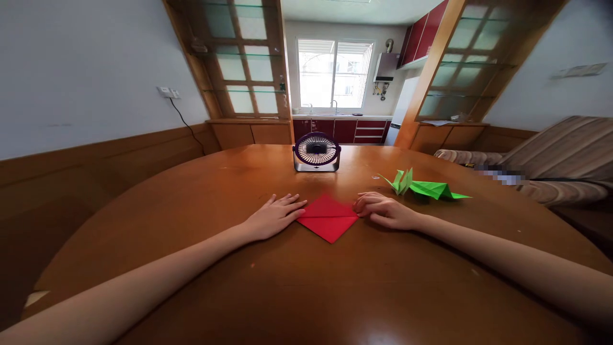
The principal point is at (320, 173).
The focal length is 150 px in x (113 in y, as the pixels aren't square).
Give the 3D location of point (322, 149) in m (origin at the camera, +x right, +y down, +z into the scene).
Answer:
(0.006, -0.110, 0.527)

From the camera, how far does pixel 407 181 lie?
1.275 feet

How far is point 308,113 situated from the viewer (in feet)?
10.09

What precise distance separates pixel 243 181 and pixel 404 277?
0.46 meters

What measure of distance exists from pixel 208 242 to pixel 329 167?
0.44 meters

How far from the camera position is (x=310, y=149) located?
0.51 m

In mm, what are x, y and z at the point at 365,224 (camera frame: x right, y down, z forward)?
(91, 138, 310)

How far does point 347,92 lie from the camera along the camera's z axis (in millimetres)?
3474

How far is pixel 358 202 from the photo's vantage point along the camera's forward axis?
0.34m

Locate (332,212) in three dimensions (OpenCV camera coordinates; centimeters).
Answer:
(2.6, 11.2, 33.6)

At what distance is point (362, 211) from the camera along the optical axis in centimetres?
32.8

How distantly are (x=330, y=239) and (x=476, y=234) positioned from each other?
0.765 feet

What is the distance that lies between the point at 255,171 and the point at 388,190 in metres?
0.45

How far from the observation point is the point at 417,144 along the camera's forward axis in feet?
5.75

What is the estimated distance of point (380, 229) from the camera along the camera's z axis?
0.30 m

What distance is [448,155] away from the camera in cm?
146.1
